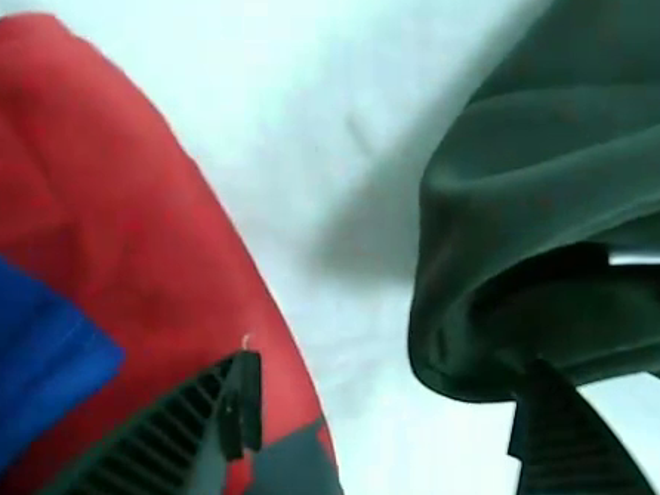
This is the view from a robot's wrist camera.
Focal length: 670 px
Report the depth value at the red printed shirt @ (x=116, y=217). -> 0.135 m.
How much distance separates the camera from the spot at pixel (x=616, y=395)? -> 0.165 m.
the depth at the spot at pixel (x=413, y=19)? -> 0.130 m.
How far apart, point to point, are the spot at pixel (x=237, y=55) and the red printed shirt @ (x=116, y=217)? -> 0.041 m.
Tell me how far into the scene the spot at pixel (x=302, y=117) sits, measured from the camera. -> 0.136 m.
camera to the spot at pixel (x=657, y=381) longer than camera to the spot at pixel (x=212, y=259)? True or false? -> True.
